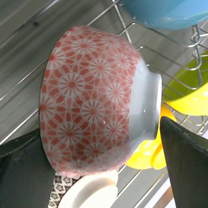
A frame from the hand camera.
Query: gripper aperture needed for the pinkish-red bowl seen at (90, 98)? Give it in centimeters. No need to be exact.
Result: 7
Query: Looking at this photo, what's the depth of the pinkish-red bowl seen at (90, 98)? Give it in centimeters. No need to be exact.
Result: 9
